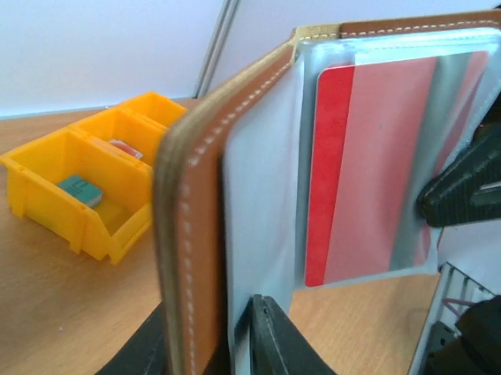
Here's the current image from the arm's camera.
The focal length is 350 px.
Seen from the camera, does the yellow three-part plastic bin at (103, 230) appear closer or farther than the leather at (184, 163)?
farther

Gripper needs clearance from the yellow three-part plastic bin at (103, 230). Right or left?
right

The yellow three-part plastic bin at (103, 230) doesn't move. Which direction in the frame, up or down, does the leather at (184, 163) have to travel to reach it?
down

